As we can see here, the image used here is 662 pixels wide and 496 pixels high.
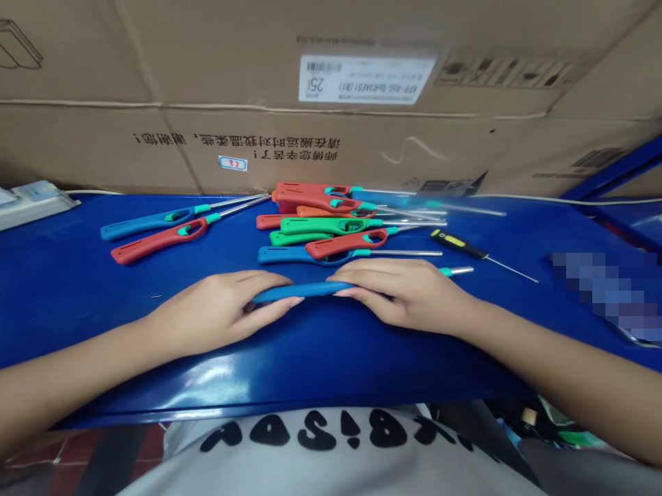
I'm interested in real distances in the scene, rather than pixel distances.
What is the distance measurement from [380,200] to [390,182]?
55mm

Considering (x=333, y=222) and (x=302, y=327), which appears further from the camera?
(x=333, y=222)

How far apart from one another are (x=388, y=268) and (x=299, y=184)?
0.266 m

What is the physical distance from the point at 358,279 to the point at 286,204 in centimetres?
22.2

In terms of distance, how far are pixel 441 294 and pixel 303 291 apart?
11.7 cm

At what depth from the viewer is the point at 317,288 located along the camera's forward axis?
21.6 centimetres

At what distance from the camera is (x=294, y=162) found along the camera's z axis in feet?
1.137

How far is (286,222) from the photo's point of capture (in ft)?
1.031

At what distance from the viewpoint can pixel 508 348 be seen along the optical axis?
213 mm

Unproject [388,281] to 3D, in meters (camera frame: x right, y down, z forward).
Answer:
(0.047, 0.037, 0.195)

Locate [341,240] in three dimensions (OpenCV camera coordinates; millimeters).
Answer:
(13, -15, 311)

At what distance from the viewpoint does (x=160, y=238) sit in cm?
27.7

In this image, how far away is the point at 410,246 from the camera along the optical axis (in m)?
0.352

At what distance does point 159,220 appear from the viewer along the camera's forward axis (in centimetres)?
30.1

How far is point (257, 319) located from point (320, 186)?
1.016 feet

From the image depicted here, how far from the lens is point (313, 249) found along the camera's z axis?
0.937ft

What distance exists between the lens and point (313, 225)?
32.0 cm

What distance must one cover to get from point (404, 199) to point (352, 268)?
26.7 centimetres

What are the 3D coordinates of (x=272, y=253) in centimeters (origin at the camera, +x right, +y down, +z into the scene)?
(-7.9, 1.1, 28.9)
